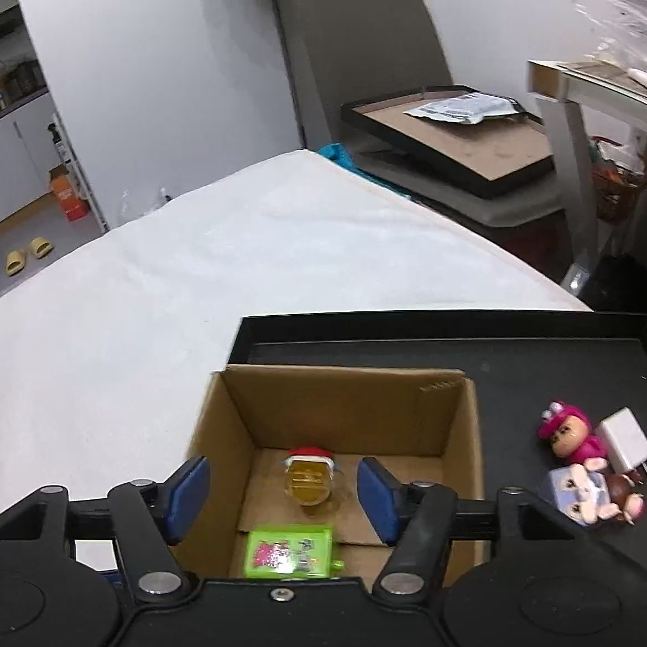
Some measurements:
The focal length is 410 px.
### Suppose the robot spins its wrist half a turn around the camera's viewing axis. Would the yellow toy at x=312, y=481 then appear left or right of the blue-white toy at x=574, y=491? Return JSON.
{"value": "right"}

### Which way would you flick the yellow toy at x=312, y=481, left or right from the camera's view, to shrink its gap to the blue-white toy at x=574, y=491? Return JSON.
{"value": "right"}

### If this photo were rotated 180 degrees, would the white charger end up right of centre? Return JSON.
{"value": "no"}

